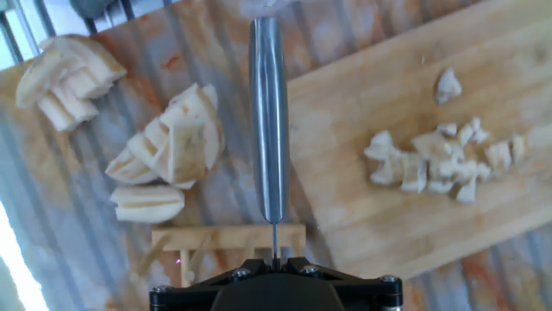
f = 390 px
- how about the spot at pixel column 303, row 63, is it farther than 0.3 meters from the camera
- Yes.
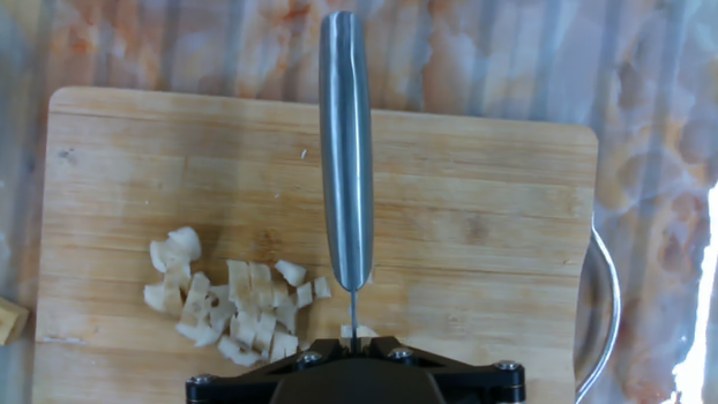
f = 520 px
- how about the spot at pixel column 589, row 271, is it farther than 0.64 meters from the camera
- No.
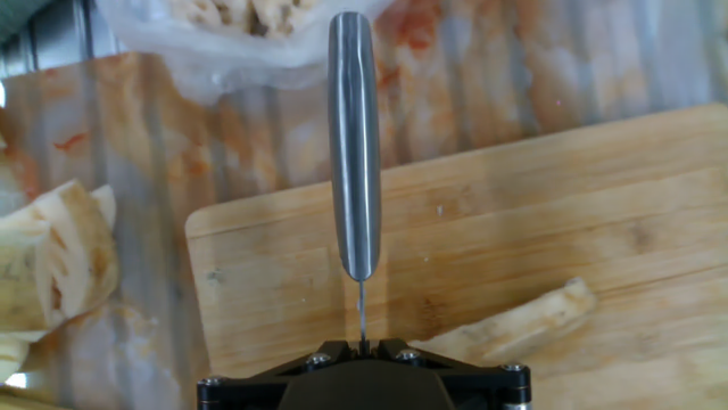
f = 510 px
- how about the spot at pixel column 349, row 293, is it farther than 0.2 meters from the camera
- Yes.
